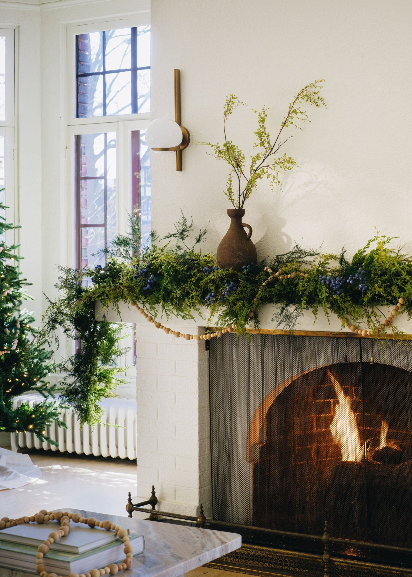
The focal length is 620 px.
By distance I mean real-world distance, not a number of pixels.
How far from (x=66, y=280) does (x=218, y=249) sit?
0.81 meters

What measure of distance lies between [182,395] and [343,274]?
1.03 m

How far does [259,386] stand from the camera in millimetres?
2850

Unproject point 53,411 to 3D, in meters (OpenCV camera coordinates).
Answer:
(-1.07, 0.86, 4.31)

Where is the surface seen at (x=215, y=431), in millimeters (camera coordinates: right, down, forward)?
(43, 689, 2971)

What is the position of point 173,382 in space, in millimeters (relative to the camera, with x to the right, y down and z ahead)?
(-158, 456, 2994)

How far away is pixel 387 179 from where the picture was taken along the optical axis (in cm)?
252

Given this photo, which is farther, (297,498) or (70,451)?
(70,451)

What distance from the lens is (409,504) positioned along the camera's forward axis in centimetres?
257

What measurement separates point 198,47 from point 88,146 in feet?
6.56

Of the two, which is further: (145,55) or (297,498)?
(145,55)

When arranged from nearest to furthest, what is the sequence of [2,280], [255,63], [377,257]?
[377,257] < [255,63] < [2,280]

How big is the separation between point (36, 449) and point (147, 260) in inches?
101

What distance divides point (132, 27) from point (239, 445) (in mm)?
3214

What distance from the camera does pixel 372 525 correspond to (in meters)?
2.63

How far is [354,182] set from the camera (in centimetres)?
259

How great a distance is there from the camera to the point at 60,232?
475 cm

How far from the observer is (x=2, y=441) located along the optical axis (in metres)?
4.70

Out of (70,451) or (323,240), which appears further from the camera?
(70,451)

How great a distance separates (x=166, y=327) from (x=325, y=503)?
3.47ft

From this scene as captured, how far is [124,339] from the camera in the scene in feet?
15.0

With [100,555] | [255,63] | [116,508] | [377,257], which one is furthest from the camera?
[116,508]

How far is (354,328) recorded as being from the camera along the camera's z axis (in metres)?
2.41
